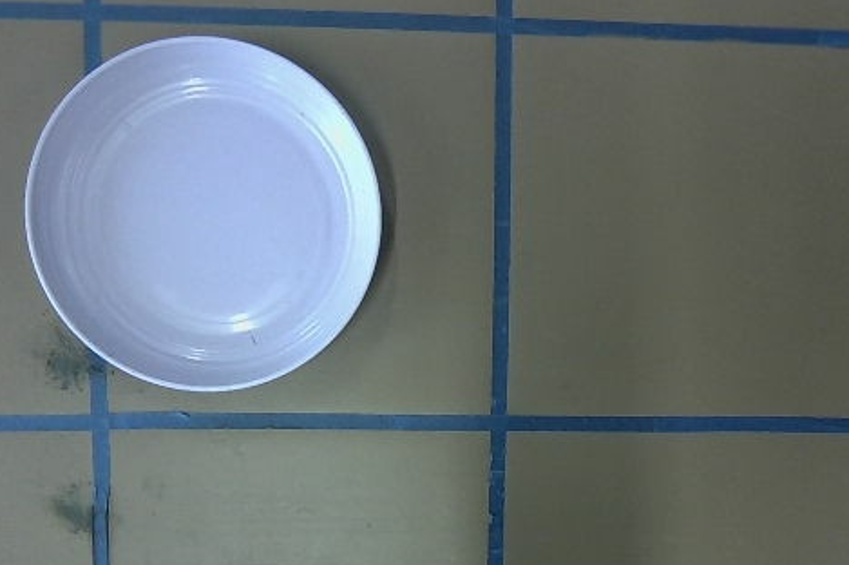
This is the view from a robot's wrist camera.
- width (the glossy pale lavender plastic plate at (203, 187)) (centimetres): 19.6
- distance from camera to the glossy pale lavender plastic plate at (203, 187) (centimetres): 49.3
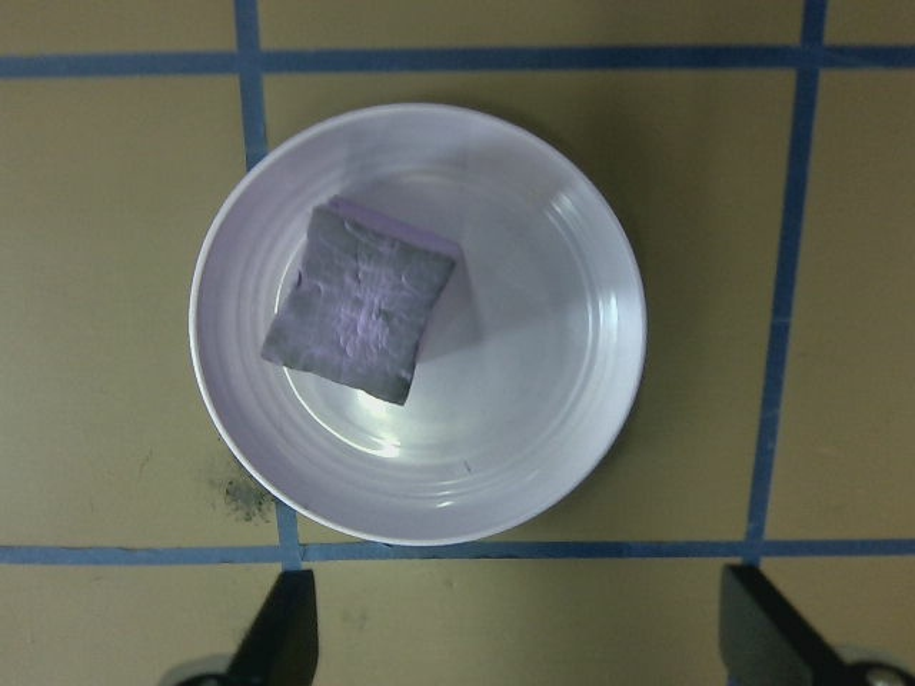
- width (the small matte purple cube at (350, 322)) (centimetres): 5.8
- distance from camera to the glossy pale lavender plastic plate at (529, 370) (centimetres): 33.2
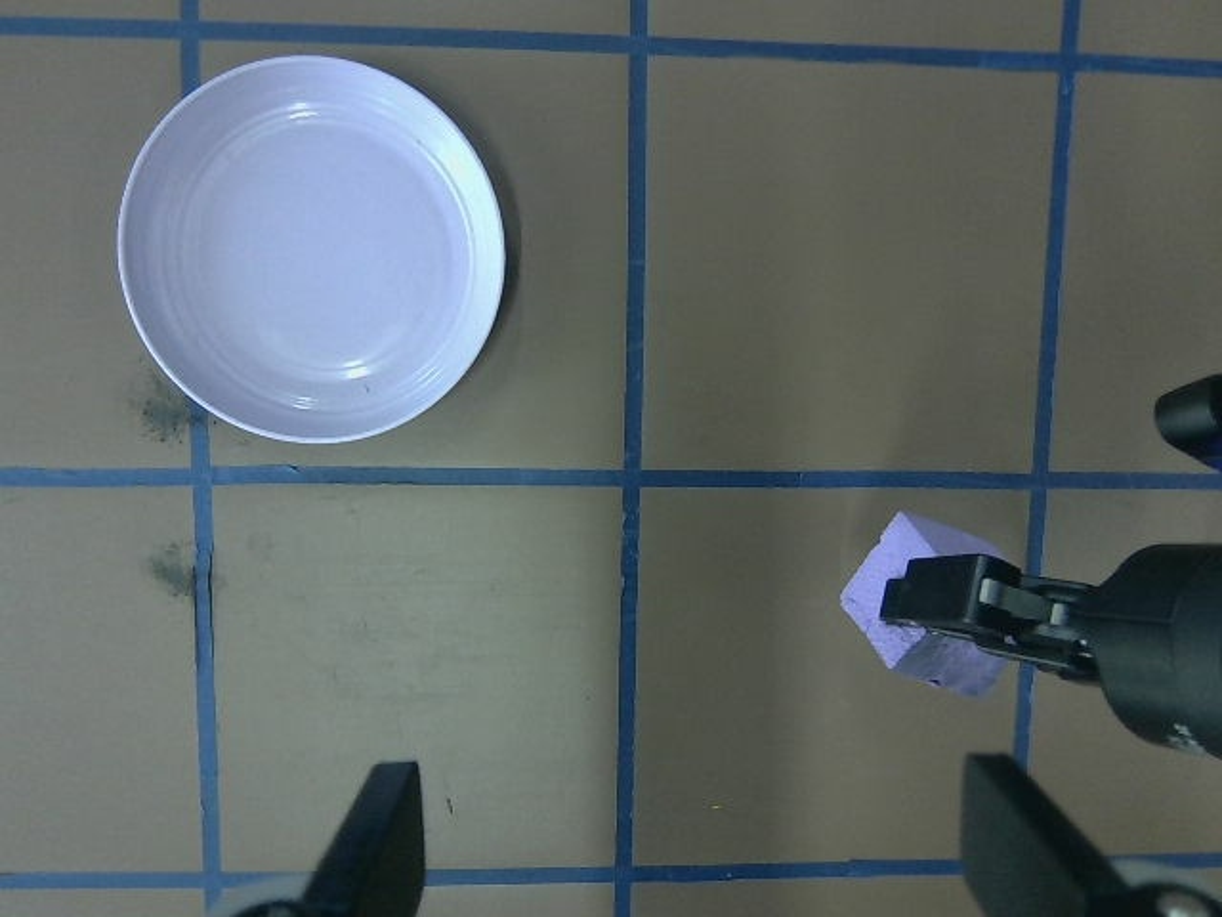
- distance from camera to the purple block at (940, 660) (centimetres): 42.6
